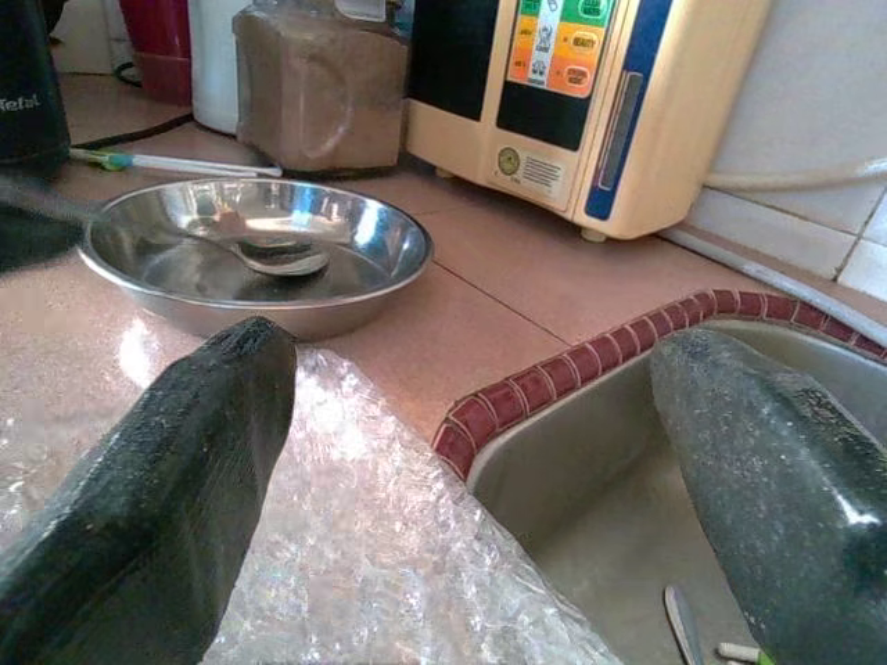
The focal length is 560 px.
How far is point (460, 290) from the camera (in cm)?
31.1
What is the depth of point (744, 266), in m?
0.387
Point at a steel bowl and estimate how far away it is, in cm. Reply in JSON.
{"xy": [183, 277], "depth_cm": 27.4}
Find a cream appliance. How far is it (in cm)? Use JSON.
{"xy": [584, 107], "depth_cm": 34.3}
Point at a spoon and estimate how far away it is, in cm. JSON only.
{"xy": [269, 255], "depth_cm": 29.0}
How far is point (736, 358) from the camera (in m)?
0.080
